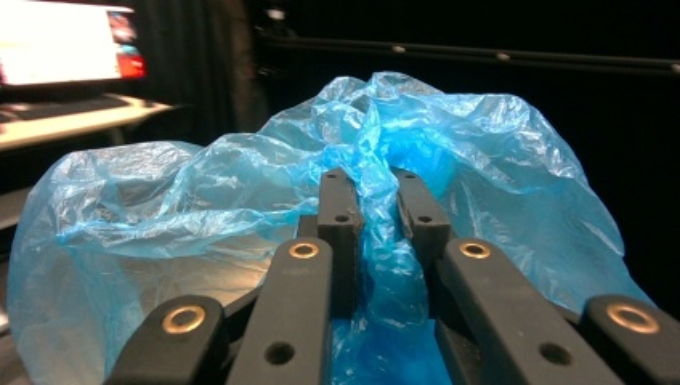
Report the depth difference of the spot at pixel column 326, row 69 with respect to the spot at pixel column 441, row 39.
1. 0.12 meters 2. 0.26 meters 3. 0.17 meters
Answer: 2
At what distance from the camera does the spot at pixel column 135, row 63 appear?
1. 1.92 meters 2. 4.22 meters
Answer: 1
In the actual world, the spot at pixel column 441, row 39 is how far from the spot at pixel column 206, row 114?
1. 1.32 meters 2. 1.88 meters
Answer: 2
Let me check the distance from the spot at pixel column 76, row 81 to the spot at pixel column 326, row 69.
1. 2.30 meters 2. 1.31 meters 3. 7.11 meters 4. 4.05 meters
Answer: 2
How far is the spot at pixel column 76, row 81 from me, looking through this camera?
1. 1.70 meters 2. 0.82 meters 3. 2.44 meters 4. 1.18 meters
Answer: 1
